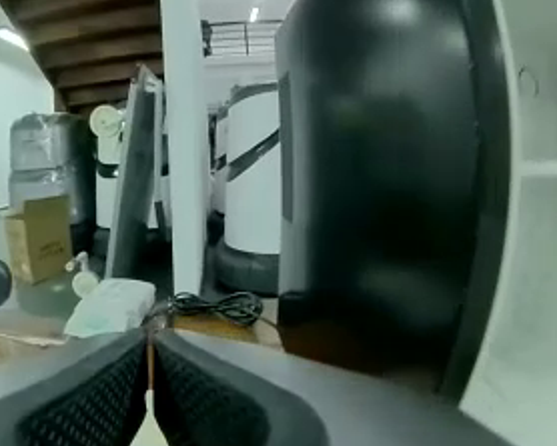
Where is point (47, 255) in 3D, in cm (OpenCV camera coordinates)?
(-157.4, 28.2, 170.2)

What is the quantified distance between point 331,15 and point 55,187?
2474mm

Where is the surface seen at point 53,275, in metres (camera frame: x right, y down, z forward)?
(-1.577, 0.442, 1.778)

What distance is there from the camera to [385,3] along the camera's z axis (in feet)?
0.653

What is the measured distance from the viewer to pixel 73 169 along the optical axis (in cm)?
206.1

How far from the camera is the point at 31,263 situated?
1569mm

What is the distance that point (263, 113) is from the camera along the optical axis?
1.549m

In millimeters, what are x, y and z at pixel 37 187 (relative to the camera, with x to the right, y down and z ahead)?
(-1882, -253, 1867)

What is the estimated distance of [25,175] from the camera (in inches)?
72.17

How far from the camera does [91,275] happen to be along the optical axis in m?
1.335

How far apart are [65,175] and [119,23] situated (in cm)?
160.3

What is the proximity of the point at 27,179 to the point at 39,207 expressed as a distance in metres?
0.540

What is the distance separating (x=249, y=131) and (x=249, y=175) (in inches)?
9.30

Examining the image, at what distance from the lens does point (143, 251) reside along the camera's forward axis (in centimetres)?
188.5

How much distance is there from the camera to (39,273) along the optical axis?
1.648 metres

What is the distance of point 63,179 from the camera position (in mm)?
1994
